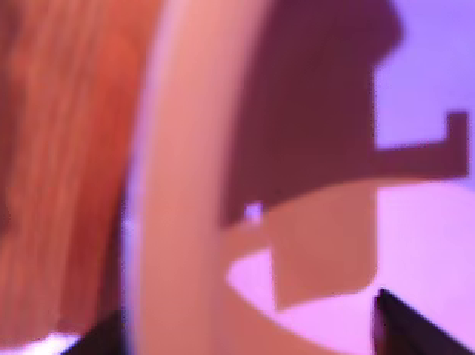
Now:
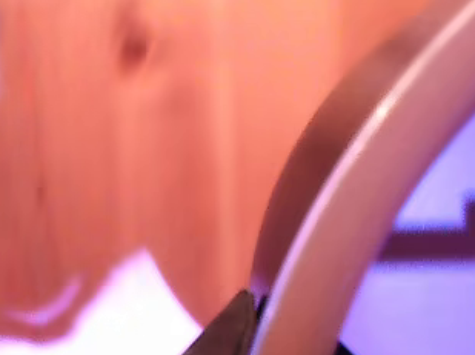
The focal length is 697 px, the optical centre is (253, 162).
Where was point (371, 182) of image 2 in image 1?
moved
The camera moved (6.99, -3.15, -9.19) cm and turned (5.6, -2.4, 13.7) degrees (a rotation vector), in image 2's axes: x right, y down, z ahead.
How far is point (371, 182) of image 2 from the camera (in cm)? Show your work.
Match in image 1: it moved, so can't triangulate
Estimated depth: about 7.8 cm
